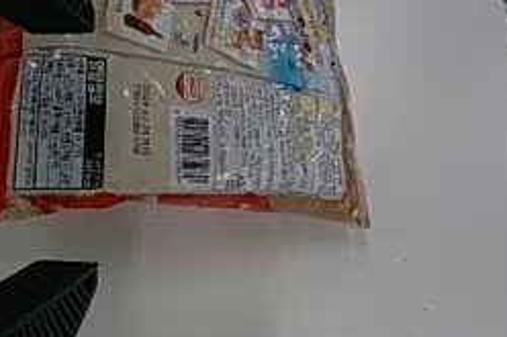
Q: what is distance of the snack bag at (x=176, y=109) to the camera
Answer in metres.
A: Depth: 0.211 m.
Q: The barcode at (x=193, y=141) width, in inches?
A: About 0.7 in across.
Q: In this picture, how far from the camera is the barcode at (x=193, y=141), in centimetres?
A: 21.2 cm, roughly.
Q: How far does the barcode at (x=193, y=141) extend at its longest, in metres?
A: Roughly 0.032 m at its longest.
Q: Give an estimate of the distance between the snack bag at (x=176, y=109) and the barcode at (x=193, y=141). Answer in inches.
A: It's about 0.7 in.
